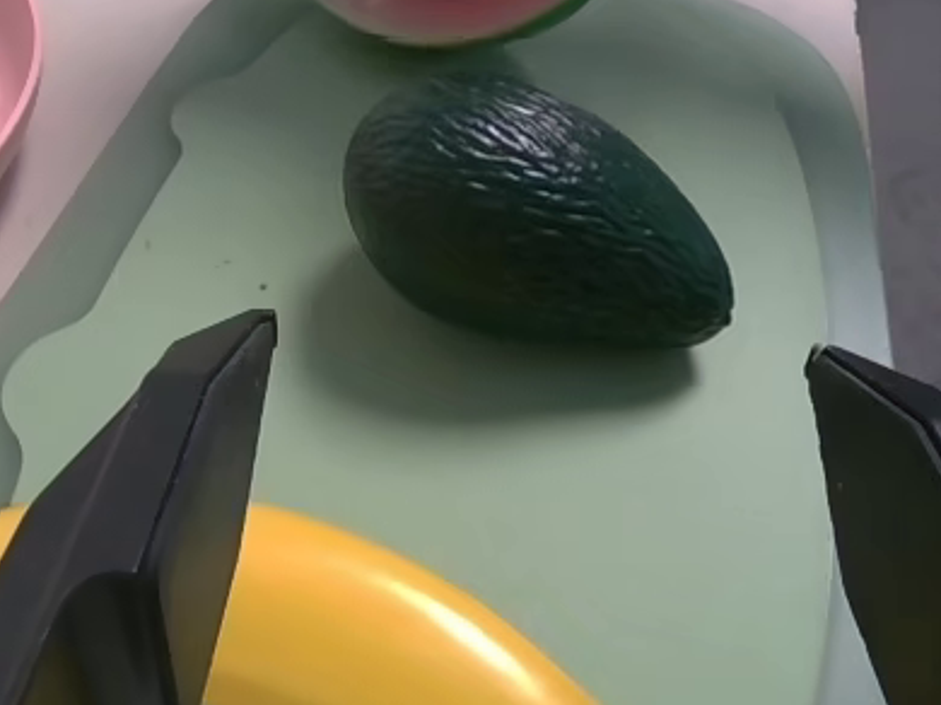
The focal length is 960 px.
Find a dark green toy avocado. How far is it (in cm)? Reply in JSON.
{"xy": [507, 211], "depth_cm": 21.5}
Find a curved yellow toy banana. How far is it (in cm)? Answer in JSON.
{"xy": [348, 648], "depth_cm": 15.6}
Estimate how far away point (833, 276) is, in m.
0.268
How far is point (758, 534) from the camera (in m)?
0.214
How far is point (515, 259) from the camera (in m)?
0.217
